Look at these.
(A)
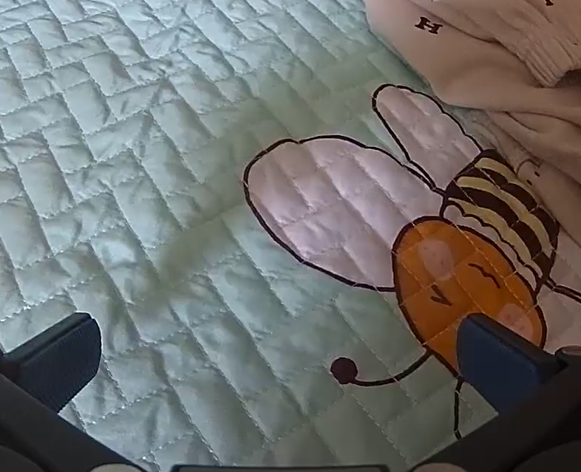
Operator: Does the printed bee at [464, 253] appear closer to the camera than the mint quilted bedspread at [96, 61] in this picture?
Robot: Yes.
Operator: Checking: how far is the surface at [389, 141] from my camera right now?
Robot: Roughly 223 mm.
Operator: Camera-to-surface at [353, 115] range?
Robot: Depth: 230 mm.
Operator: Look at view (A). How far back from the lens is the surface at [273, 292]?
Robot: 184 mm, roughly.
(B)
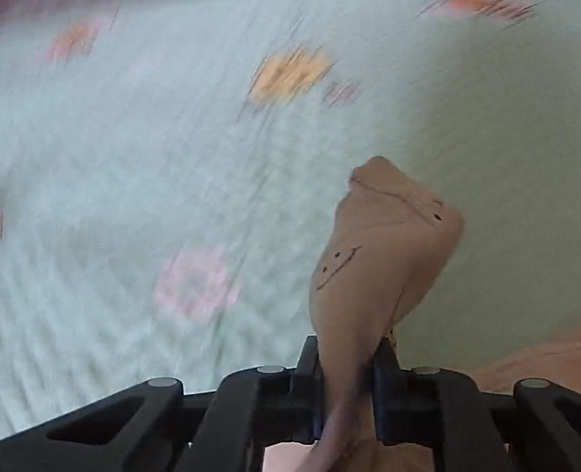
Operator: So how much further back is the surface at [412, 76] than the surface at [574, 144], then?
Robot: About 97 mm.
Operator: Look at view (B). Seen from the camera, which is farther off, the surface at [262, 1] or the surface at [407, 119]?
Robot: Farther: the surface at [262, 1]
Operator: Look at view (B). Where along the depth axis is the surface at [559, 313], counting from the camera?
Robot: 229 mm.
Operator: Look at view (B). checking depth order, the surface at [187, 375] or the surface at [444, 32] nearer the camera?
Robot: the surface at [187, 375]
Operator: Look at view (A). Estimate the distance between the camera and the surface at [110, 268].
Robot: The surface at [110, 268] sits about 180 mm away.
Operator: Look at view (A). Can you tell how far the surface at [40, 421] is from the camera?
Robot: About 73 mm from the camera.
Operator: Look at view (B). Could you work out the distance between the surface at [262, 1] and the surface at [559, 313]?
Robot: Around 580 mm.
